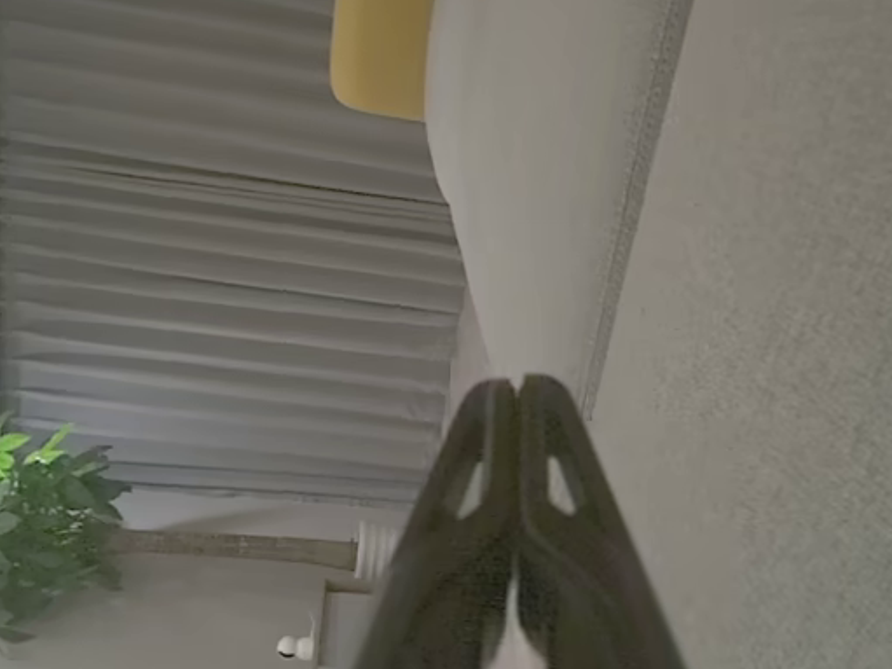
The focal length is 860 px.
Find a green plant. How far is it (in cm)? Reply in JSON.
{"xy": [28, 517], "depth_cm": 309.5}
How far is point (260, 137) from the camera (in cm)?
349.8
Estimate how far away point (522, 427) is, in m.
0.09
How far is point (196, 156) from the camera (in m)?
3.50
